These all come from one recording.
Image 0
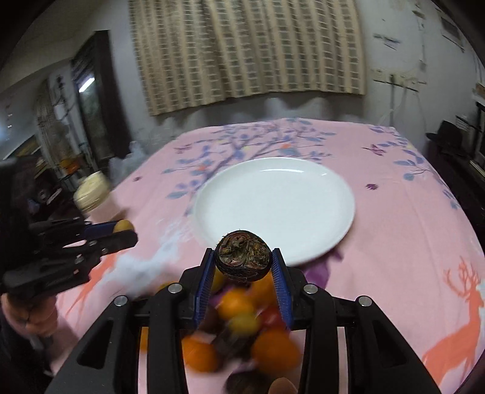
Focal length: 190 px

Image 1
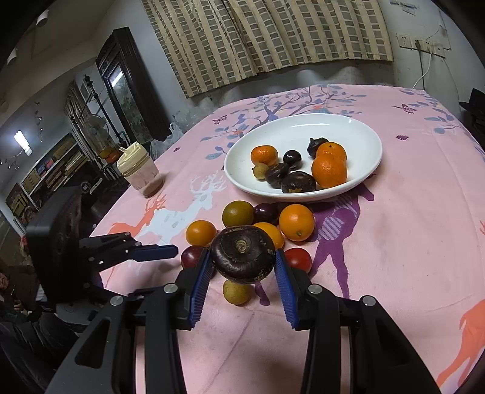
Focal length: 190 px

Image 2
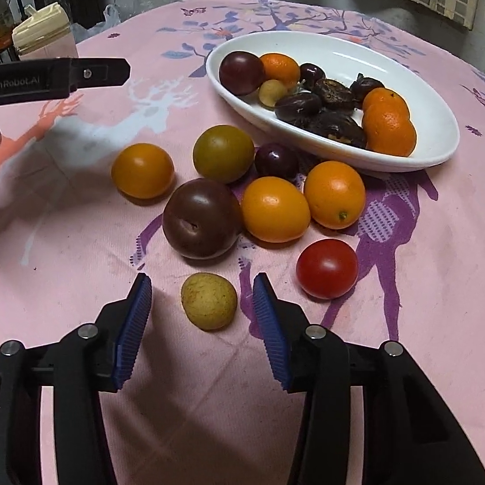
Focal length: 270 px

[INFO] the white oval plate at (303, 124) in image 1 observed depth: 13.7 inches.
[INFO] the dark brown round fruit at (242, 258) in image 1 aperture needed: 1.6 inches.
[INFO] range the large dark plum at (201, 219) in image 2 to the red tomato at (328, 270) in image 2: 2.5 inches.
